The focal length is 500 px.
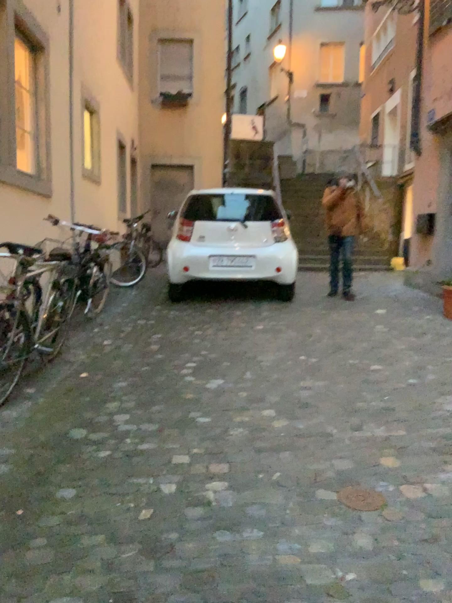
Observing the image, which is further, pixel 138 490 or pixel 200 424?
pixel 200 424

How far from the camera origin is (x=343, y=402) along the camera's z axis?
3.16 m

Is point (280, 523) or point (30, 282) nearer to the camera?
point (280, 523)

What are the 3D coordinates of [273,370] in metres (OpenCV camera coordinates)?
(0.37, 0.57, 3.81)

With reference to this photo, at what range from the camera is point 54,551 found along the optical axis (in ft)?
6.00

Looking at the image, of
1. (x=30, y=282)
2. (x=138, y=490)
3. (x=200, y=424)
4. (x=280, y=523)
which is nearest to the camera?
(x=280, y=523)

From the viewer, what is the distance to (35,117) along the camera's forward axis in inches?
170

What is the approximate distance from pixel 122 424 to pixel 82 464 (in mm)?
465

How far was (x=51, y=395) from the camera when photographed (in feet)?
10.8

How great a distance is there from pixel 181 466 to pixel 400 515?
100 centimetres

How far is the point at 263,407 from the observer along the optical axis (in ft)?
10.2

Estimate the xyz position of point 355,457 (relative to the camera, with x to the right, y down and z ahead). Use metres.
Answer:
(0.65, 0.80, 2.48)

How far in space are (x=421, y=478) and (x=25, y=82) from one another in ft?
13.3

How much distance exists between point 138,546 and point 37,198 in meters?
3.47

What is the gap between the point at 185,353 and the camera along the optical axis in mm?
4230

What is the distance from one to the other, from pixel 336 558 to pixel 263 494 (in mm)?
459

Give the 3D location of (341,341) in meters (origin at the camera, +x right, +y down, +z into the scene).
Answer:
(1.06, 0.42, 4.55)

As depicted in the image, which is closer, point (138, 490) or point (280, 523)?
point (280, 523)

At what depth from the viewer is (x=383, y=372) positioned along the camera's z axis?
374cm

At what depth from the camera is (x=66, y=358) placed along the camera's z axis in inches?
160

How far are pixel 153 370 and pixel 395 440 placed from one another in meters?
1.88

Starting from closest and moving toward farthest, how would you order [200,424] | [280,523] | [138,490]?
[280,523], [138,490], [200,424]

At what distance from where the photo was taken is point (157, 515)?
203 cm
